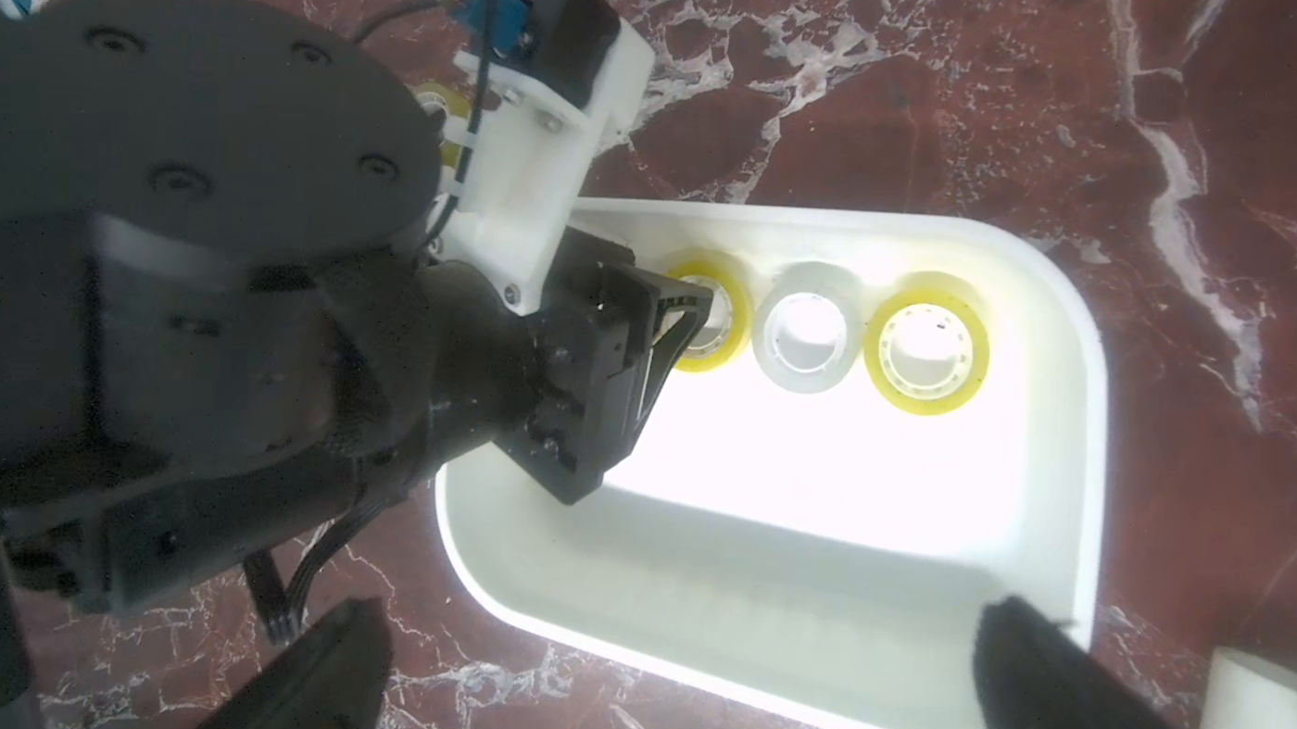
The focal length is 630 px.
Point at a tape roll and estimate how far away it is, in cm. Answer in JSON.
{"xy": [924, 335], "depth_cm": 26.2}
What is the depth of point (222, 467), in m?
0.11
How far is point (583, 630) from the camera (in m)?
0.24
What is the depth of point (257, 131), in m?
0.10
